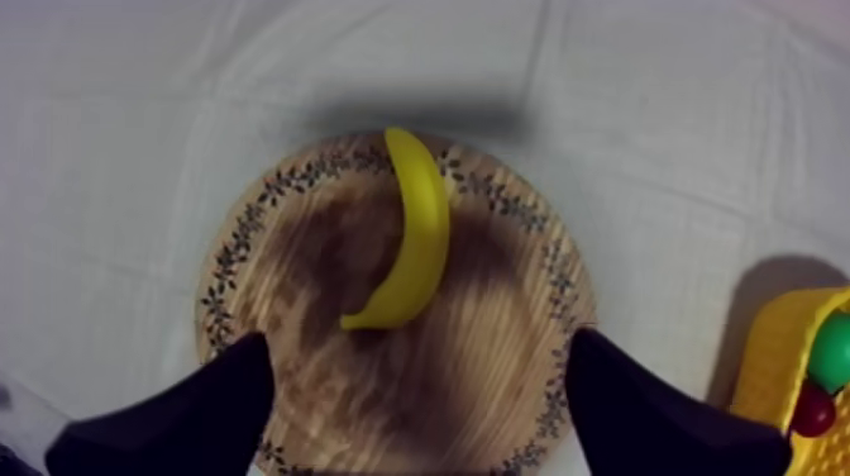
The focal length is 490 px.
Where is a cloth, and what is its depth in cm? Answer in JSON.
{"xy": [659, 106], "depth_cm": 35.4}
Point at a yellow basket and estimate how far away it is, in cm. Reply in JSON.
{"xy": [789, 319], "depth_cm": 28.1}
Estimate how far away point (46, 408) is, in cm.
37.2
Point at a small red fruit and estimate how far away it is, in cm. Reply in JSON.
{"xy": [812, 420], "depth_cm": 31.6}
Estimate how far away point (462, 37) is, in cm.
36.0
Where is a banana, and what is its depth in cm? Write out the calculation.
Position in the image: (400, 298)
Edge pixels: (384, 328), (426, 148)
Apparent size = √((426 − 384)² + (328 − 148)²) = 185 px
Real size ≈ 12.8 cm
Depth = focal length × real size / apparent size = 490 × 12.8 / 185 = 33.9 cm
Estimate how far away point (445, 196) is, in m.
0.33
